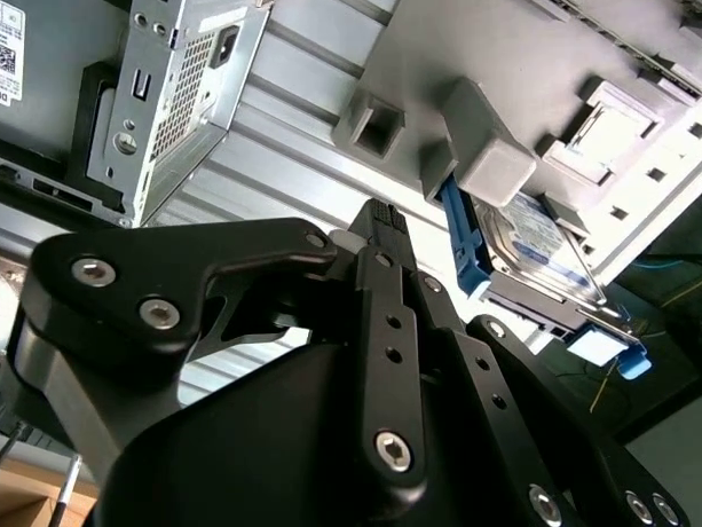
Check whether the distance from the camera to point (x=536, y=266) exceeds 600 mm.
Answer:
No
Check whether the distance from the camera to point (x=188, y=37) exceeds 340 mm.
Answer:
No
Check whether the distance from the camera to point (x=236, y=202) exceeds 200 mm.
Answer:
Yes
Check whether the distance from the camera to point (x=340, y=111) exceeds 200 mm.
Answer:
Yes
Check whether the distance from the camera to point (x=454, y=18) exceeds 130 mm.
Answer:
Yes
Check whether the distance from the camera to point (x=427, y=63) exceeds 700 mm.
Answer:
No
